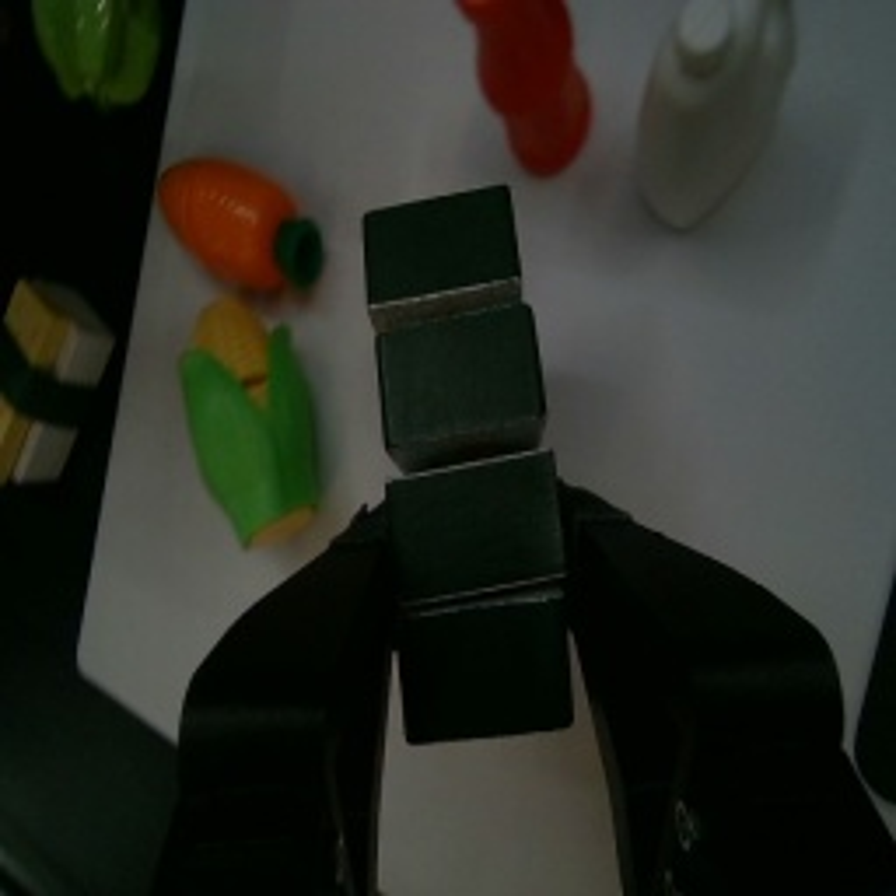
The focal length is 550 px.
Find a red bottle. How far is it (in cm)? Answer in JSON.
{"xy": [530, 71], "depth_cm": 14.9}
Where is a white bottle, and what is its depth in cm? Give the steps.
Location: (719, 113)
Endpoints: (644, 87), (771, 127)
Apparent size = sqrt((771 - 644)^2 + (127 - 87)^2) = 133 px
Physical size ≈ 3.5 cm
Distance from the camera = focal length * physical size / apparent size = 550 * 3.5 / 133 = 14.5 cm
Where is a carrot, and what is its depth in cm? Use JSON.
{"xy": [239, 215], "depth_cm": 20.4}
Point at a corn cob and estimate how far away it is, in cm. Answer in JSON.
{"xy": [246, 421], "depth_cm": 18.8}
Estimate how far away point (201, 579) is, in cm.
23.9
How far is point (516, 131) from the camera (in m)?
0.172
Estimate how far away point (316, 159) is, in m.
0.226
